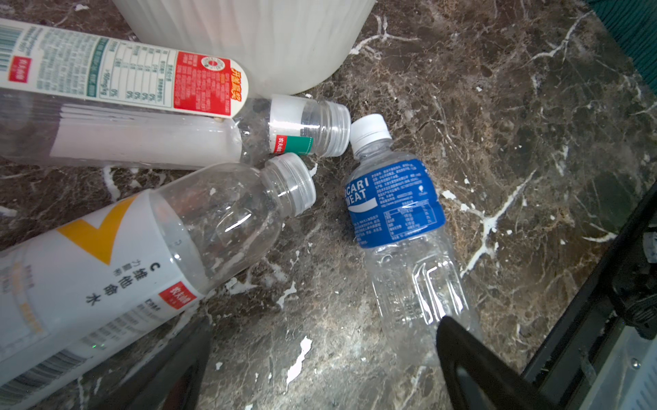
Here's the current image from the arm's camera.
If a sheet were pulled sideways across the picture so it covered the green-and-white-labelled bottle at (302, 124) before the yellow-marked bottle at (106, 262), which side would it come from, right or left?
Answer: Right
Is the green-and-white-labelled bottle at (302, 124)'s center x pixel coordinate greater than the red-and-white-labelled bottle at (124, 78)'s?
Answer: Yes
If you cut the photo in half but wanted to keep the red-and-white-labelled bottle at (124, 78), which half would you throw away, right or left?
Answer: Right
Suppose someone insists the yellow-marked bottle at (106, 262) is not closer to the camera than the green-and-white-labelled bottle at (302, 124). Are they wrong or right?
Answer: Wrong
